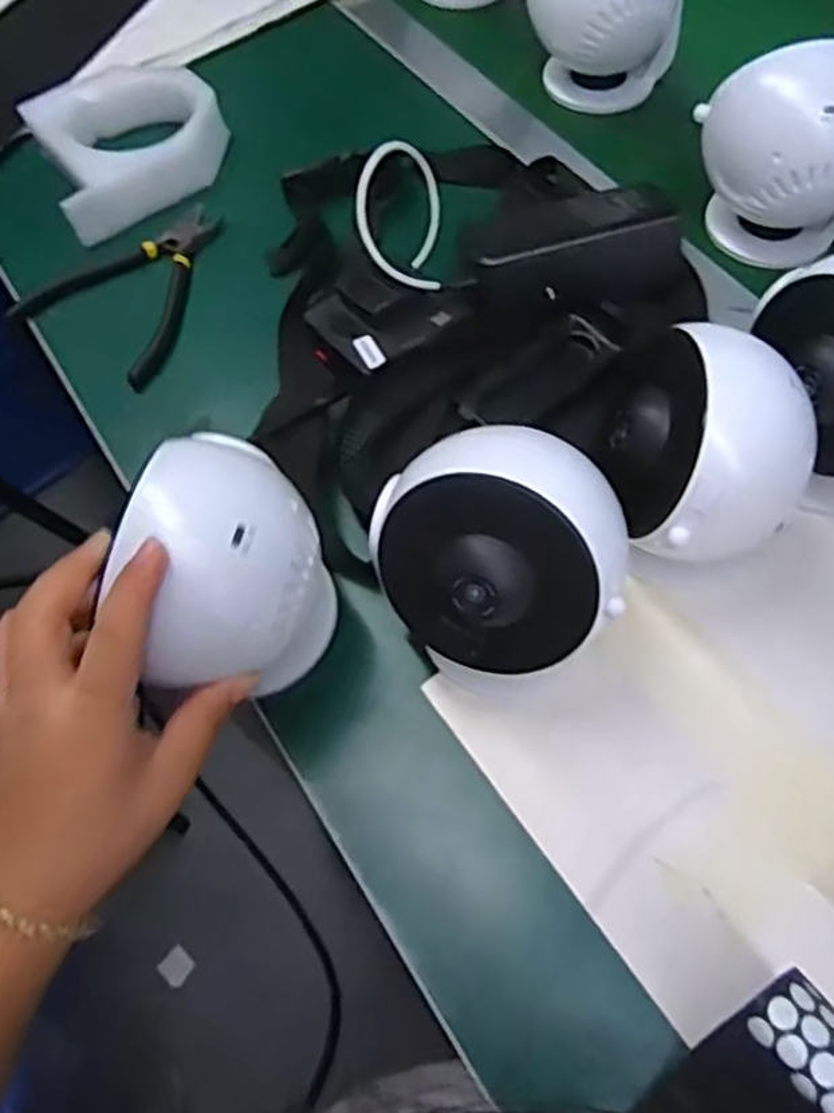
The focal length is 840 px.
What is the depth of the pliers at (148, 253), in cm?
55.2
